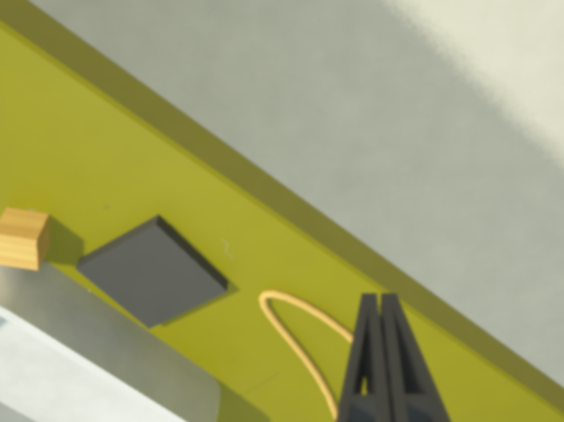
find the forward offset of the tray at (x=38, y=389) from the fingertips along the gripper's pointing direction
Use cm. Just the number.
21.1

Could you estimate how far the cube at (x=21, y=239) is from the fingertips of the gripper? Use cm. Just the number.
27.2

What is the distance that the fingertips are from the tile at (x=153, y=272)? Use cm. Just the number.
27.2

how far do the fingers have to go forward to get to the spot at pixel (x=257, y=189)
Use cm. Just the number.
21.2

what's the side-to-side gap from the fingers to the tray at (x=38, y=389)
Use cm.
19.0 left

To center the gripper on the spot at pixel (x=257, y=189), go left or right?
left

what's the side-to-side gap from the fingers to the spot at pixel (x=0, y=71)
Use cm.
14.9 left

